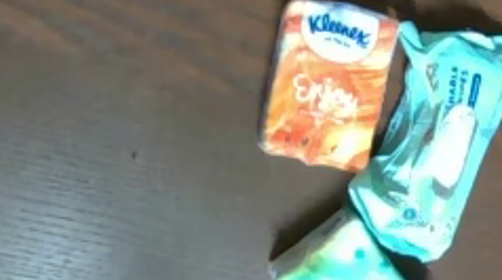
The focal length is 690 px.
How much jaw opening does the orange packet at (340, 38) require in millimeters? A rough figure will do.
52mm
What's the overall length of the orange packet at (340, 38) in millimeters? A rough figure will do.
73mm
Tell me how far into the scene the teal packet at (467, 64) sits, measured from the camera. [millimeters] A rough figure will do.
323mm
Give me the range from the camera to the orange packet at (340, 38). [millimeters] A rough figure will do.
311mm
